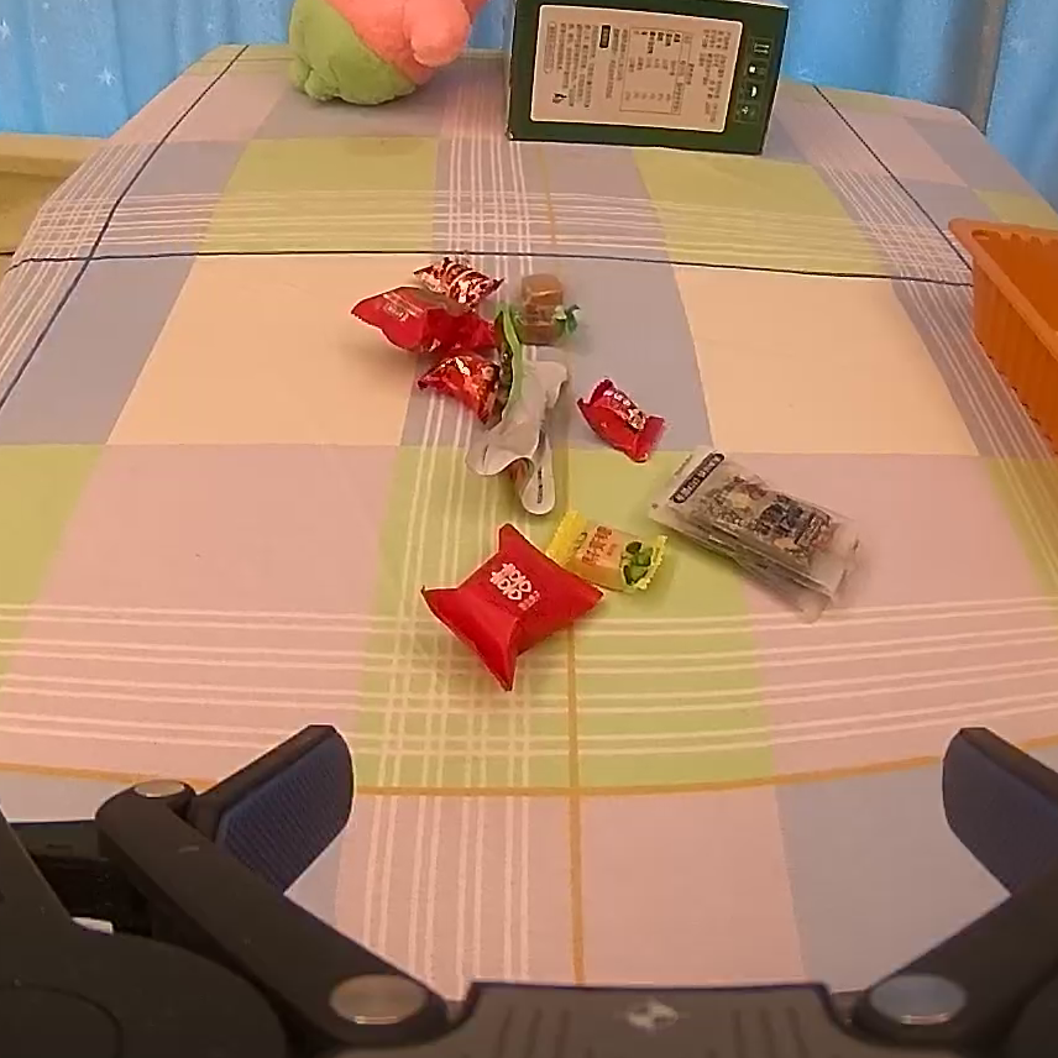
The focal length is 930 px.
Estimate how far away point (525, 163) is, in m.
0.639
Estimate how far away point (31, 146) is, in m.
1.006
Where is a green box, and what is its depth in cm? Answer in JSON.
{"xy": [663, 56], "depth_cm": 63.7}
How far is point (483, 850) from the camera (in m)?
0.287
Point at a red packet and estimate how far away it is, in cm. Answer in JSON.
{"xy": [519, 596], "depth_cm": 33.4}
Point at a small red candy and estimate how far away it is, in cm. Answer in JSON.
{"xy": [614, 418], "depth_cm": 42.9}
